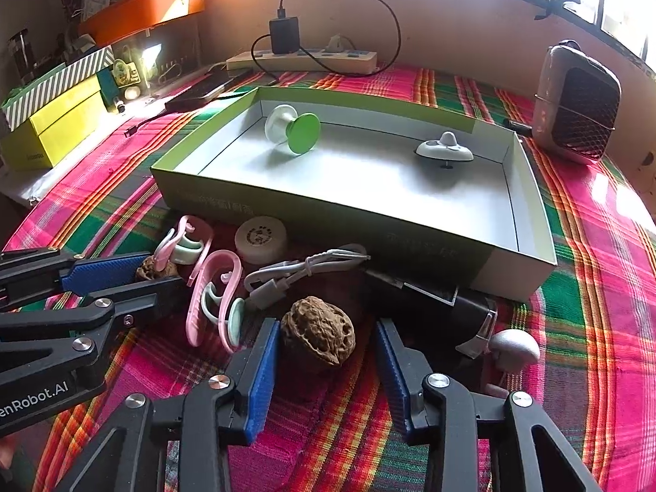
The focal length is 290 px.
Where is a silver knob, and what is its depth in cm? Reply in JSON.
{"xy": [514, 350], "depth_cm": 9.7}
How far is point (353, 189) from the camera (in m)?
0.19
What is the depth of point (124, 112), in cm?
36.5
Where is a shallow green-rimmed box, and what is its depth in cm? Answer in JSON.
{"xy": [533, 203], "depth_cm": 14.2}
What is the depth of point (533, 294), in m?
0.12
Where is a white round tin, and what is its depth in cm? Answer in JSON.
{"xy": [262, 238], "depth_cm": 14.0}
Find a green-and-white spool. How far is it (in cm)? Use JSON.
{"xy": [292, 128], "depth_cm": 19.3}
